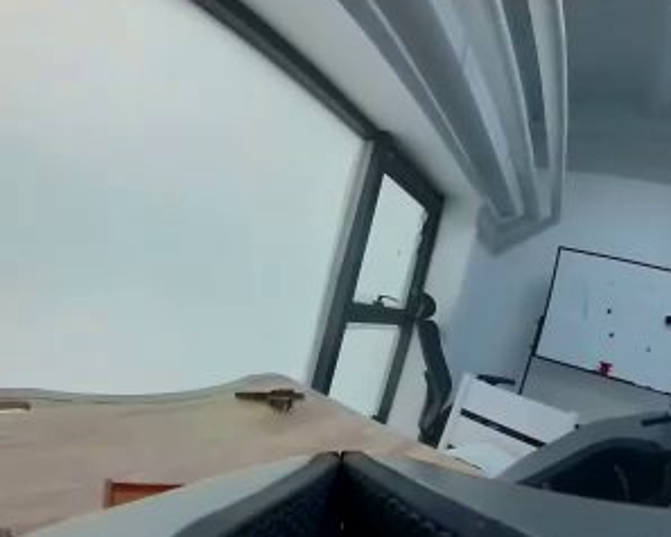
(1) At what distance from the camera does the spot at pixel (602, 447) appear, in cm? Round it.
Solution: about 13 centimetres
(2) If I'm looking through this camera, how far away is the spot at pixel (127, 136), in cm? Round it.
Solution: about 76 centimetres
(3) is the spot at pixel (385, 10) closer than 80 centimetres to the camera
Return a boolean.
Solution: false
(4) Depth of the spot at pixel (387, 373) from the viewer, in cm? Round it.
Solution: about 225 centimetres
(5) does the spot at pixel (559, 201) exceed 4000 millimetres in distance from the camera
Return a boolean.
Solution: false
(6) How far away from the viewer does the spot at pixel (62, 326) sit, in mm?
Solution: about 703 millimetres
